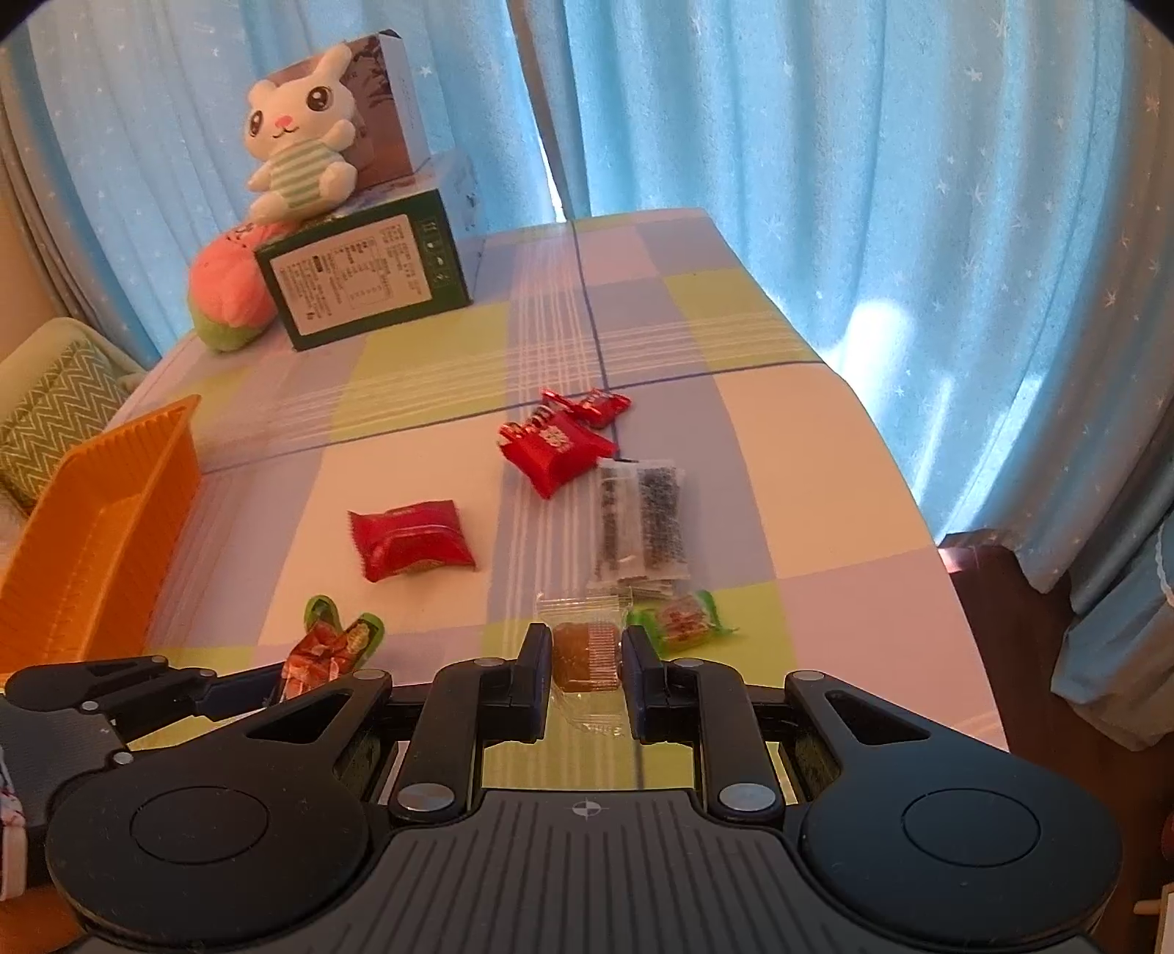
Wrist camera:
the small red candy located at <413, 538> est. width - 3.7 centimetres
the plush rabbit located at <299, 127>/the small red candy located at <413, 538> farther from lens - the plush rabbit
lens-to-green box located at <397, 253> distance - 46.4 centimetres
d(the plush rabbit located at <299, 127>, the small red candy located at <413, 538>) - 43.7 centimetres
